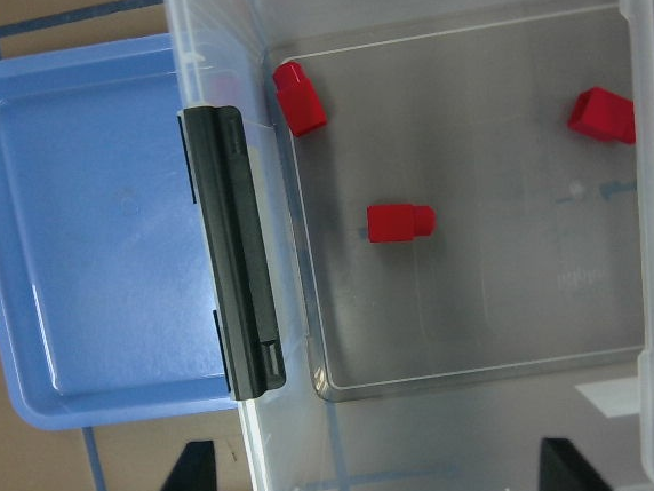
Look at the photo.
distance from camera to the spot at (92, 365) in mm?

roughly 516 millimeters

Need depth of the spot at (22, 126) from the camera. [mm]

roughly 495 millimeters

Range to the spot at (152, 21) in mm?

roughly 481 millimeters

